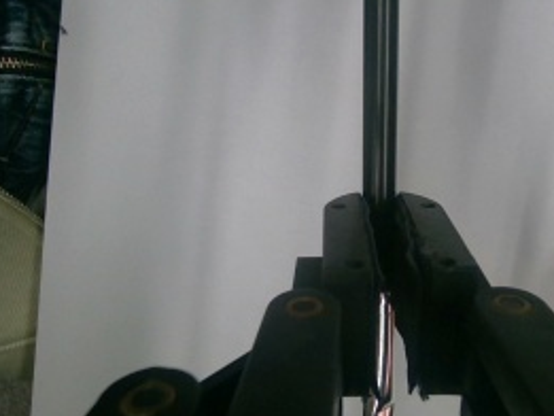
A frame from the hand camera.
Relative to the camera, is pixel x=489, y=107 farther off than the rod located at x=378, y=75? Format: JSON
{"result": true}

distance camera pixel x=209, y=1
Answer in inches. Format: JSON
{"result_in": 8.2}

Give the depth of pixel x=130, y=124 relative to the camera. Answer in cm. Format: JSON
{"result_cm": 21.8}

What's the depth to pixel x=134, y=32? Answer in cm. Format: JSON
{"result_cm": 21.2}

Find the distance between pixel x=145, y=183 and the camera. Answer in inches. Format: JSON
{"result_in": 8.8}

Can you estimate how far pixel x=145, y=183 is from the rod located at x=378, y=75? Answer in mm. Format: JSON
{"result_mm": 160}

